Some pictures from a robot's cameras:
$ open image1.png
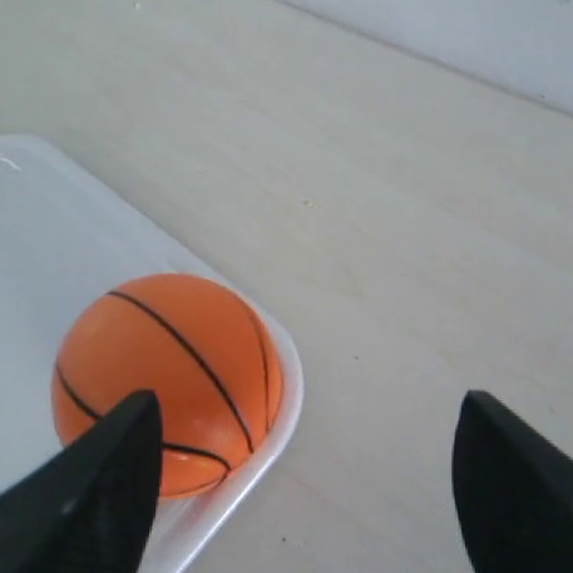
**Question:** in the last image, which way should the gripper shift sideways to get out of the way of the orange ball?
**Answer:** right

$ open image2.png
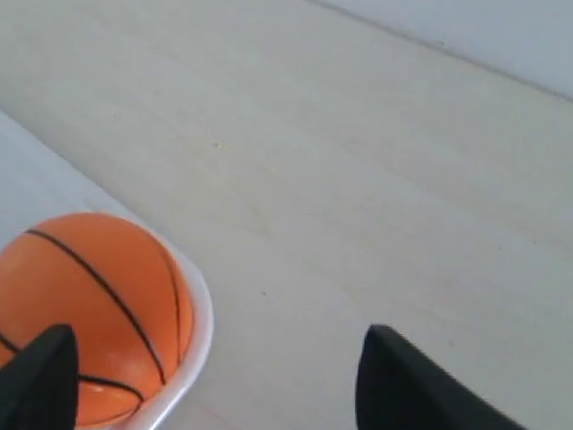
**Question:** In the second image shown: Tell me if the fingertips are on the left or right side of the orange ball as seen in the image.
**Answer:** right

